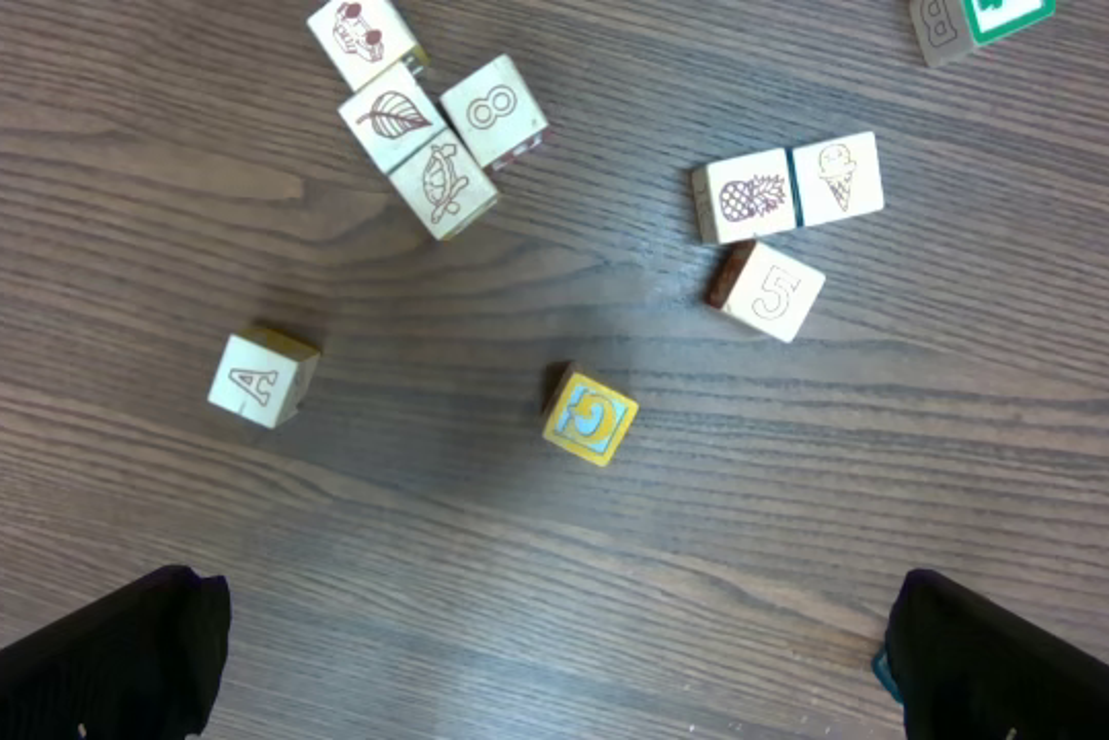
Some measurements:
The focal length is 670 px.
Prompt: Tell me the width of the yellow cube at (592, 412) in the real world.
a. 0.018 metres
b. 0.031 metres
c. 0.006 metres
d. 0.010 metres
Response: b. 0.031 metres

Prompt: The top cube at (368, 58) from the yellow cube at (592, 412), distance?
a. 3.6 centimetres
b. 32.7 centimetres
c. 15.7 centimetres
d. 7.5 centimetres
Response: c. 15.7 centimetres

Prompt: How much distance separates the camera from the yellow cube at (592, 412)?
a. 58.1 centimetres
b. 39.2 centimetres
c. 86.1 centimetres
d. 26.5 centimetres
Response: d. 26.5 centimetres

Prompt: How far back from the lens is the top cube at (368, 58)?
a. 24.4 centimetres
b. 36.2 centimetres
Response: a. 24.4 centimetres

